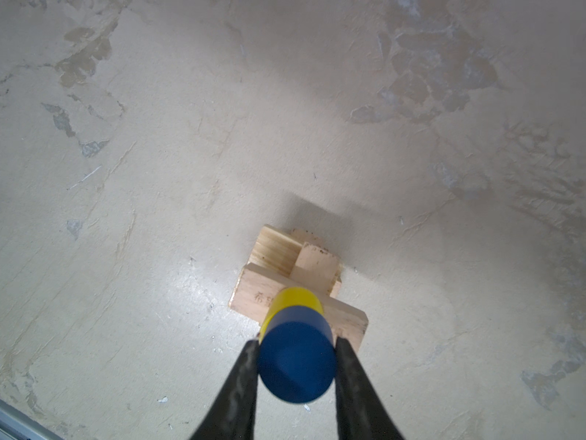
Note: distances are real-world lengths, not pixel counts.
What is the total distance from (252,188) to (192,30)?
0.14m

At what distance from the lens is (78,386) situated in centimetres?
23.6

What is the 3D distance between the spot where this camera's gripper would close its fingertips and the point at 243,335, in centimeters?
13.8

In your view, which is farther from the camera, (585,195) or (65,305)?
(65,305)

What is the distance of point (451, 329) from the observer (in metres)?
0.20

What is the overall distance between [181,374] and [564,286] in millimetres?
325

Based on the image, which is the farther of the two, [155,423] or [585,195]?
[155,423]

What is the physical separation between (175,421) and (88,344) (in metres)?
0.10

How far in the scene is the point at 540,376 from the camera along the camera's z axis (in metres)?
0.19

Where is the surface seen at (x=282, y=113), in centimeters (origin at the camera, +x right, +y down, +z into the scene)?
(-0.8, -8.4, 20.8)

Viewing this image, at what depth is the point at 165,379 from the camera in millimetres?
227

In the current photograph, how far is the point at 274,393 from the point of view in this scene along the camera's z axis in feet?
0.31

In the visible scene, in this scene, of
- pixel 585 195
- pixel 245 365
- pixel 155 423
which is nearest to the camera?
pixel 245 365

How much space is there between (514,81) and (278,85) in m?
0.19

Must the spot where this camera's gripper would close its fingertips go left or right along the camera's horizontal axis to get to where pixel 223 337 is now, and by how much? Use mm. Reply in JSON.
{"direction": "left", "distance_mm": 61}

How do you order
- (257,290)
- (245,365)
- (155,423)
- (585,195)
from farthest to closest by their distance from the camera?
(155,423), (585,195), (257,290), (245,365)

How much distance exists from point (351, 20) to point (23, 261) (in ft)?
1.18

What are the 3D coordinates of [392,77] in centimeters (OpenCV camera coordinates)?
(8.1, -10.8, 19.8)

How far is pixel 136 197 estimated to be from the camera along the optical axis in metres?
0.22

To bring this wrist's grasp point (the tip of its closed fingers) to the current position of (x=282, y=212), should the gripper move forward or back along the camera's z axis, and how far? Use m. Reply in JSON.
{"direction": "forward", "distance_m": 0.116}

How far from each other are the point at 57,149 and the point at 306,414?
0.32 metres

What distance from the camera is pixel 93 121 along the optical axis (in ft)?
0.74

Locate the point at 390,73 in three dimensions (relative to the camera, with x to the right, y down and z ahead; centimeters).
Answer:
(7.9, -11.2, 19.8)

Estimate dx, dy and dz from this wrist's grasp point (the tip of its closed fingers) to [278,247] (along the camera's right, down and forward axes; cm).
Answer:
(-1.0, -3.2, 7.2)

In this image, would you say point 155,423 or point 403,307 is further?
point 155,423

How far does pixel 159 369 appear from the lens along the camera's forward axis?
0.745 ft

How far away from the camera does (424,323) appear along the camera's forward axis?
0.20m
